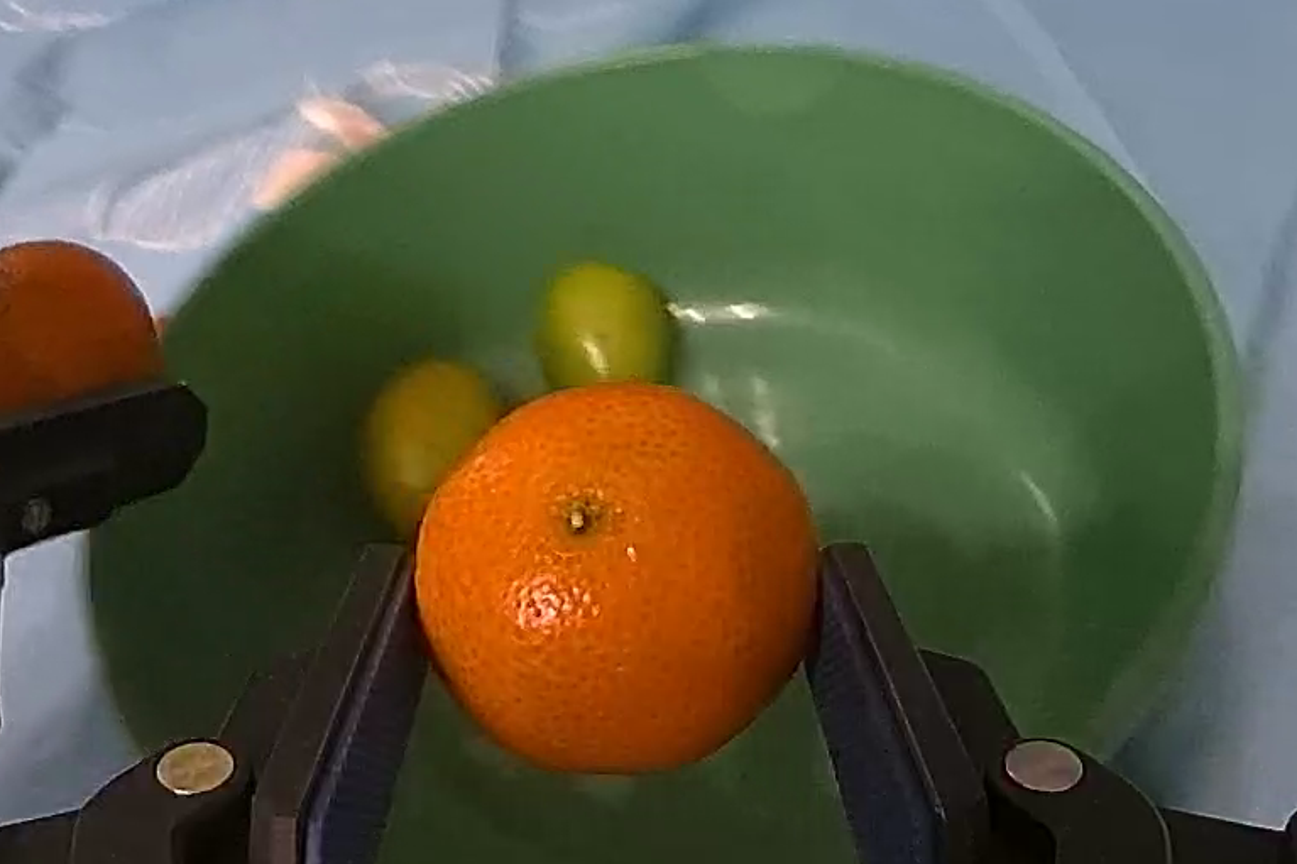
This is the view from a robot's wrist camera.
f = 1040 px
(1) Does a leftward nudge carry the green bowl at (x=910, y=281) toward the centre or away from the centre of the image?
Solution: Toward the centre.
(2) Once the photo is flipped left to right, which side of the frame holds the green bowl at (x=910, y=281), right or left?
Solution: Left.
